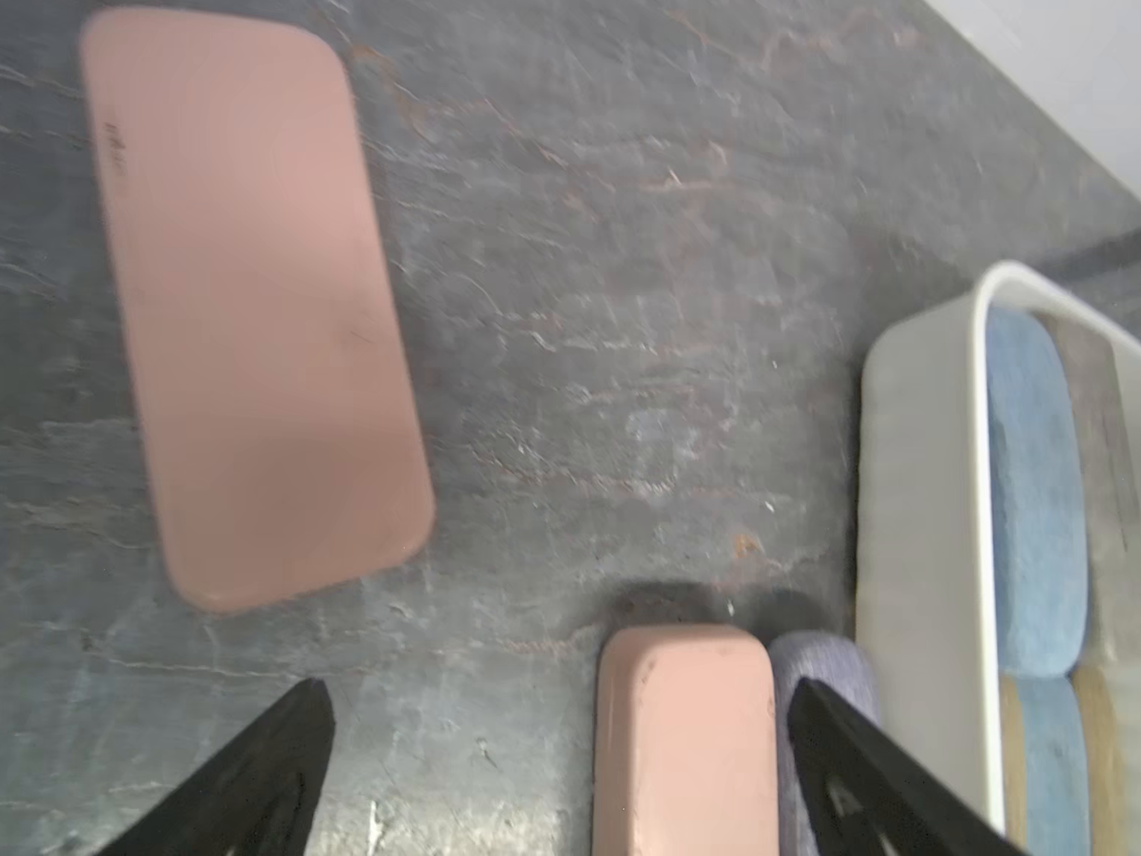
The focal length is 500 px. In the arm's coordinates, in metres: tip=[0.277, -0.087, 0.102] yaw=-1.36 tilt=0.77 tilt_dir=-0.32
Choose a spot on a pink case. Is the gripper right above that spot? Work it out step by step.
Pink case: pixel (684, 737)
Going straight down, the gripper lands at: (443, 609)
Error right in the picture: about 0.082 m
Error up in the picture: about -0.043 m
Picture right, in the arm's axes = (cos(yaw), sin(yaw)) = (cos(-1.36), sin(-1.36)) = (0.209, -0.978)
Picture up, in the arm's axes = (-sin(yaw), cos(yaw)) = (0.978, 0.209)
Move = error right * picture right + error up * picture up = 0.082 * (0.209, -0.978) + (-0.043) * (0.978, 0.209) = (-0.025, -0.089) m
Goal = tip + move = (0.277, -0.087) + (-0.025, -0.089) = (0.252, -0.176) m
Distance to move = sqrt((-0.025)^2 + (-0.089)^2) = 0.092 m
Lined up (within 0.02 m)? 0.092 >= 0.02, so no
